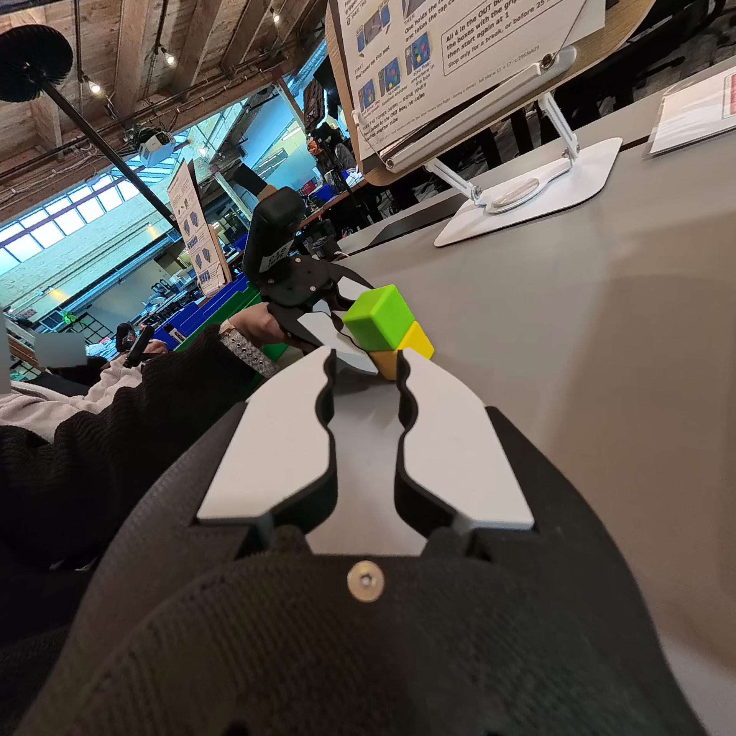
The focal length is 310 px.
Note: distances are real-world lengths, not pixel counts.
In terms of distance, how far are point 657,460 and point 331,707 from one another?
0.597 feet

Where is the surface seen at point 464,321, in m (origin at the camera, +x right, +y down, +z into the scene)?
(0.099, -0.048, 0.317)

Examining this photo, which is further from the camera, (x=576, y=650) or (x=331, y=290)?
(x=331, y=290)

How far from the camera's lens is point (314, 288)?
0.32 m

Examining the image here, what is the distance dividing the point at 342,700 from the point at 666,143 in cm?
52.0

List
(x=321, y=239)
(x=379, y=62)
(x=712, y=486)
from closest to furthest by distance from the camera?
(x=712, y=486) < (x=379, y=62) < (x=321, y=239)

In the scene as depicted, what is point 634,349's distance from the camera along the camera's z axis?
0.20 meters

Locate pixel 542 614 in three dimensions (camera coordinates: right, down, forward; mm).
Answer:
(27, 38, 47)

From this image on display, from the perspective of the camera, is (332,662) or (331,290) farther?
(331,290)

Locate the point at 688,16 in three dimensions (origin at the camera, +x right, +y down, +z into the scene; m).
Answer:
(1.292, -1.417, 1.245)

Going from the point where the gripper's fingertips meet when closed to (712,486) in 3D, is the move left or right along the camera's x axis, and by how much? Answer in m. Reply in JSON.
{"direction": "right", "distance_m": 0.148}

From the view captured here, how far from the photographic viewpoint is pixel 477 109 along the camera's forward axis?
1.039ft

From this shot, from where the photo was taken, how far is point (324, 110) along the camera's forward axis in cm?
182.7

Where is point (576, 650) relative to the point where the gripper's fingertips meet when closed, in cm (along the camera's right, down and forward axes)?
(3.0, 4.7, -10.2)

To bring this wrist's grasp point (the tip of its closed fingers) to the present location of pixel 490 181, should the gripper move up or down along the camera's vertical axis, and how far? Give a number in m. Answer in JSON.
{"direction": "up", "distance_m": 0.340}

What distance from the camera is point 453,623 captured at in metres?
0.05

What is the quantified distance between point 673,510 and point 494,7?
0.41 meters

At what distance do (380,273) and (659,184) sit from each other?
370 mm

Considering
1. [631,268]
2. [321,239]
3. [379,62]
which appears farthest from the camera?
[321,239]

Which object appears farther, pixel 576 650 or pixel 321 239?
pixel 321 239

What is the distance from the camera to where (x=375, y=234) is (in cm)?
79.4

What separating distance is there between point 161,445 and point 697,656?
0.45 m

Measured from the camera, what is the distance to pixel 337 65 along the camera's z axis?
424 millimetres

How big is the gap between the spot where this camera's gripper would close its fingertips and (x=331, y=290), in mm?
205

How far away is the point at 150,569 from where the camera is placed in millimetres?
55

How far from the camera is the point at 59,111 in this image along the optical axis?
3881mm

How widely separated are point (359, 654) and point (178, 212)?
5.343 ft
